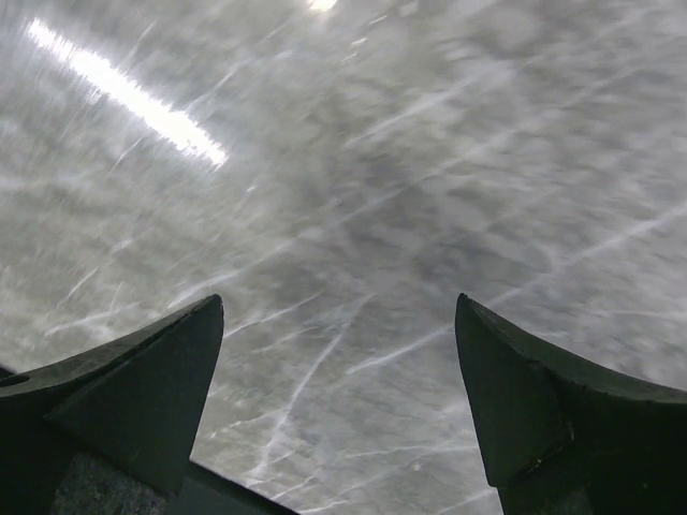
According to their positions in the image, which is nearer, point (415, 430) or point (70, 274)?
point (70, 274)

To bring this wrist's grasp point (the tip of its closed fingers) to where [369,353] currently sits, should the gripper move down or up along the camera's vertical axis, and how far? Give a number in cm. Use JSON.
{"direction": "down", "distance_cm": 3.4}

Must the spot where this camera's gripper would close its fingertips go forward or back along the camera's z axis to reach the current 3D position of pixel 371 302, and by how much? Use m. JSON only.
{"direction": "forward", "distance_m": 0.063}

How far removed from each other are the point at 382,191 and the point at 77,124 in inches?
5.21

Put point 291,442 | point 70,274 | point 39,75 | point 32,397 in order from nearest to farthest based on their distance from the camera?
point 32,397 < point 39,75 < point 70,274 < point 291,442

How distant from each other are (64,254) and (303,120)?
0.420 feet

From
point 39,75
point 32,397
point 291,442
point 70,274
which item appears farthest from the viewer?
point 291,442

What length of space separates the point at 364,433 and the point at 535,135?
7.20 inches

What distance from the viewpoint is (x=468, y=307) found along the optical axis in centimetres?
13.4

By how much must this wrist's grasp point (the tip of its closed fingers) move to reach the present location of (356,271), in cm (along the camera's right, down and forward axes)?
(0.8, -1.0, 5.7)

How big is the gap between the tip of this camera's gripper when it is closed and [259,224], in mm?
67

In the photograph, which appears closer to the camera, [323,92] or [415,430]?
[323,92]

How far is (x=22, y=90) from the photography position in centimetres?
16.9

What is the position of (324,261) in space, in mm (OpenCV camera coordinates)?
(-13, 3, 203)

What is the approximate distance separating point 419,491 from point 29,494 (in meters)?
0.247

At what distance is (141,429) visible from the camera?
0.304 ft

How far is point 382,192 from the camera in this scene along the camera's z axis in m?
0.192

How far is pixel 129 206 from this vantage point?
189mm

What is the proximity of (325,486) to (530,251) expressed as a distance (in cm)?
18.5

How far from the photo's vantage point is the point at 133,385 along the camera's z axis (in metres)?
0.090

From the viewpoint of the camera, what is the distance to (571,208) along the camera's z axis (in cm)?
20.0

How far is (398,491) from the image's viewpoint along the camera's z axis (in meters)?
0.264

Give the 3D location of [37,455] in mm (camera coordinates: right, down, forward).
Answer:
(-47, 30, 63)

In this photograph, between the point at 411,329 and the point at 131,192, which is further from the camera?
the point at 411,329

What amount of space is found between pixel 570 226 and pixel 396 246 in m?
0.085

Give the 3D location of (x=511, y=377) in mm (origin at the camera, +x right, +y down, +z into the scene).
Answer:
(36, 28, 96)

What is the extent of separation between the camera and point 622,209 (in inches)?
7.94
